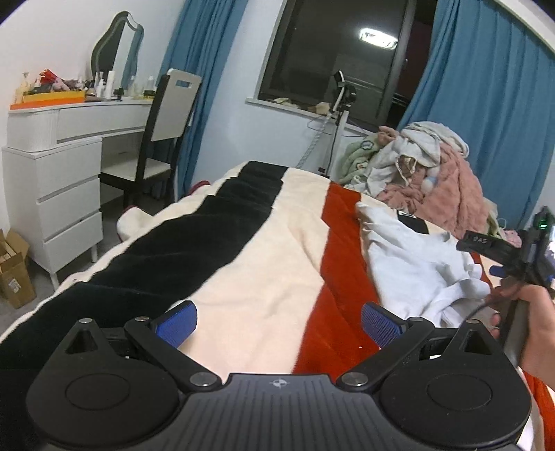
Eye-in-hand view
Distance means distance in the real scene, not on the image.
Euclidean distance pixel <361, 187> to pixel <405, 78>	102 cm
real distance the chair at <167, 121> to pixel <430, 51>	168 cm
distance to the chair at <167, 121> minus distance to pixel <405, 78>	-38 cm
